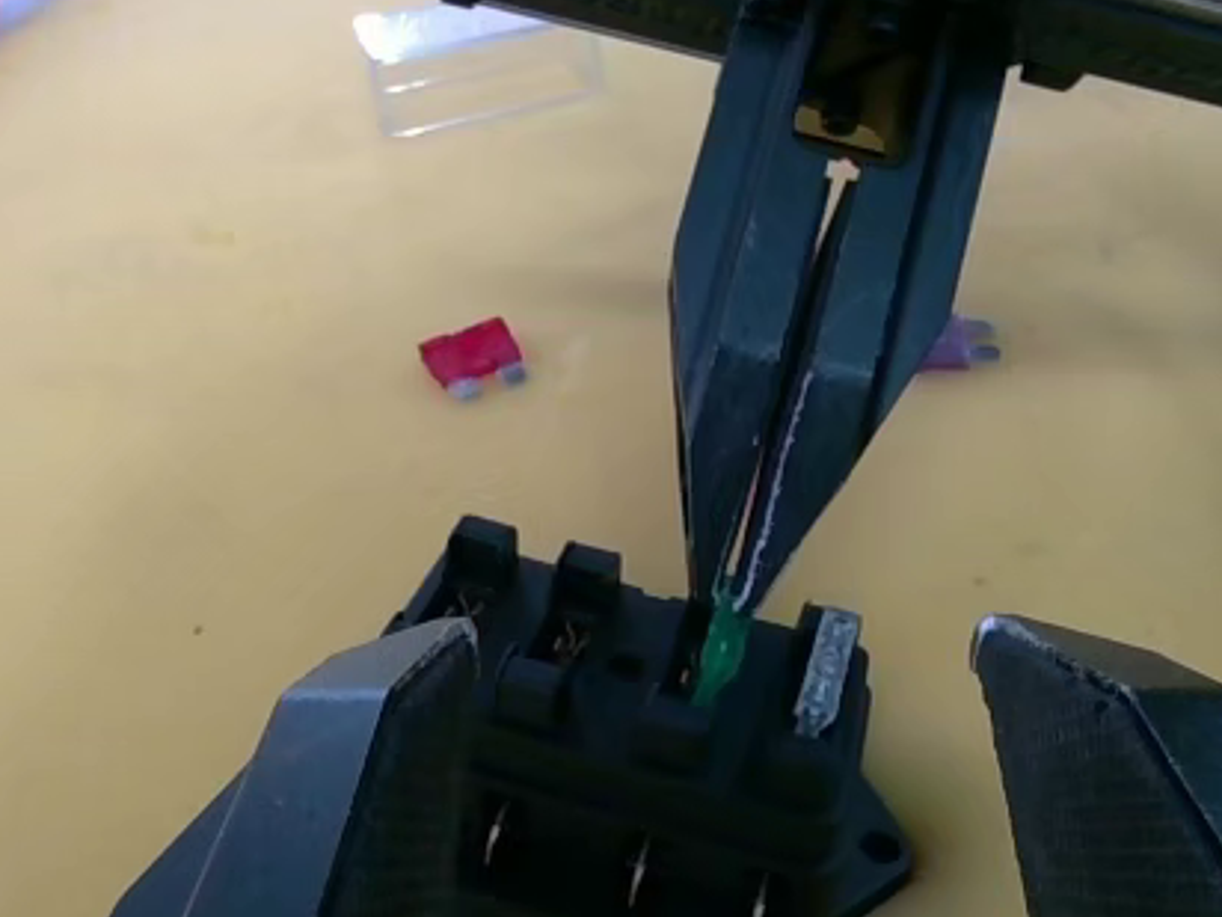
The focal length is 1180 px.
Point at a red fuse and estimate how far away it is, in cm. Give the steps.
Position in the image: (479, 354)
Edges: (433, 375), (518, 347)
Size in the image = √((518 − 433)² + (375 − 347)²) = 89 px
Real size ≈ 1.8 cm
Depth = focal length × real size ÷ size in the image = 1180 × 1.8 ÷ 89 = 23.9 cm
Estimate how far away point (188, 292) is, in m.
0.280
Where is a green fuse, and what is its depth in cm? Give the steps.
Position in the image: (722, 654)
Edges: (706, 704), (735, 613)
Size in the image = √((735 − 706)² + (704 − 613)²) = 96 px
Real size ≈ 1.1 cm
Depth = focal length × real size ÷ size in the image = 1180 × 1.1 ÷ 96 = 13.5 cm
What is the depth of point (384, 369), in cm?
24.6
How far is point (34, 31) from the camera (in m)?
0.447
